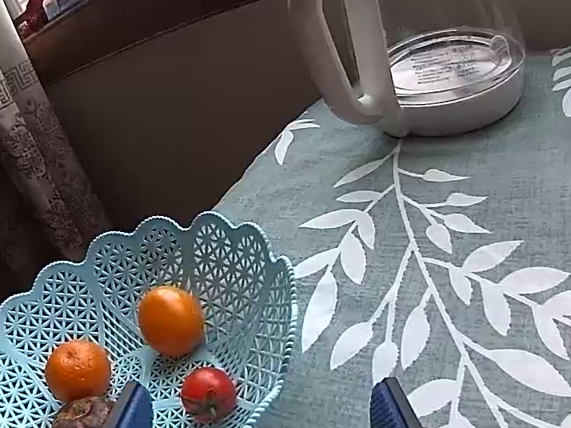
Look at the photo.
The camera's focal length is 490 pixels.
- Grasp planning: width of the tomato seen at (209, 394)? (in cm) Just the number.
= 2.7
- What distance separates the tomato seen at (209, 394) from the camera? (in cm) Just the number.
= 22.5
